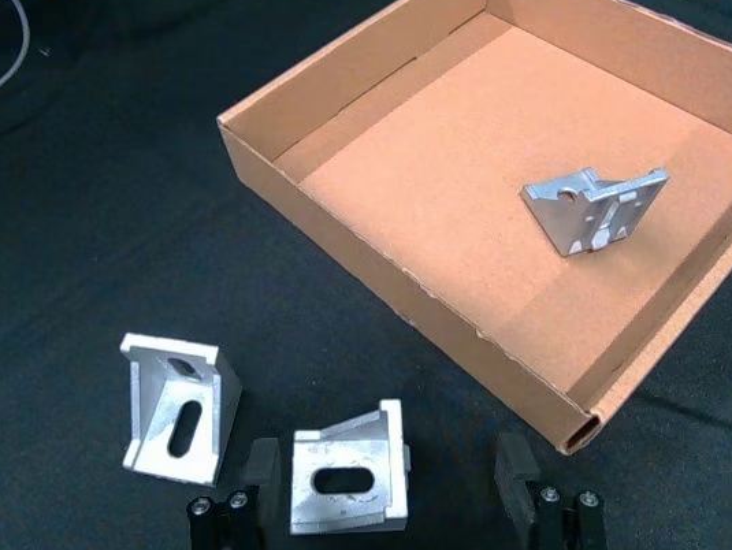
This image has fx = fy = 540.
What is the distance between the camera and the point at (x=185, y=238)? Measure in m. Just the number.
0.256

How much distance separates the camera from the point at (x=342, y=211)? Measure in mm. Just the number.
259

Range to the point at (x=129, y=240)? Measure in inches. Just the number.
10.1

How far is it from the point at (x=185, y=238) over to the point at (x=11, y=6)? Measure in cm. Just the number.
25.5

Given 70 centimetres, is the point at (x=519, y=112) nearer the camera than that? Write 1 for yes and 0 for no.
1

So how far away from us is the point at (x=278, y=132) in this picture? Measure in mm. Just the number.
270

